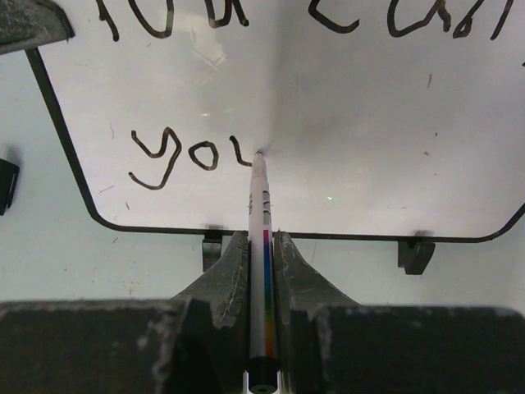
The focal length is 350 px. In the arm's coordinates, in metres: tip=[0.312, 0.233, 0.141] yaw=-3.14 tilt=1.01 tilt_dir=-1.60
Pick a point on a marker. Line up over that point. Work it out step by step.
Marker: pixel (263, 365)
Where the gripper would land: (264, 239)
Error right in the image: about -0.003 m
Error up in the image: about -0.031 m
Image right, in the arm's axes = (cos(yaw), sin(yaw)) = (cos(-3.14), sin(-3.14)) = (-1.000, -0.002)
Image up, in the arm's axes = (-sin(yaw), cos(yaw)) = (0.002, -1.000)
Move = error right * image right + error up * image up = -0.003 * (-1.000, -0.002) + (-0.031) * (0.002, -1.000) = (0.003, 0.031) m
New position = tip + move = (0.312, 0.233) + (0.003, 0.031) = (0.315, 0.264) m
Length of the move = sqrt(0.003^2 + 0.031^2) = 0.031 m
Lined up already (within 0.02 m)? 0.031 >= 0.02, so no
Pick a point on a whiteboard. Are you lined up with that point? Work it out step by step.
Whiteboard: pixel (417, 122)
Where the gripper would land: (264, 239)
Error right in the image: about 0.083 m
Error up in the image: about 0.062 m
Image right, in the arm's axes = (cos(yaw), sin(yaw)) = (cos(-3.14), sin(-3.14)) = (-1.000, -0.002)
Image up, in the arm's axes = (-sin(yaw), cos(yaw)) = (0.002, -1.000)
Move = error right * image right + error up * image up = 0.083 * (-1.000, -0.002) + 0.062 * (0.002, -1.000) = (-0.083, -0.062) m
New position = tip + move = (0.312, 0.233) + (-0.083, -0.062) = (0.229, 0.171) m
Length of the move = sqrt((-0.083)^2 + (-0.062)^2) = 0.104 m
Lined up (within 0.02 m)? 0.104 >= 0.02, so no
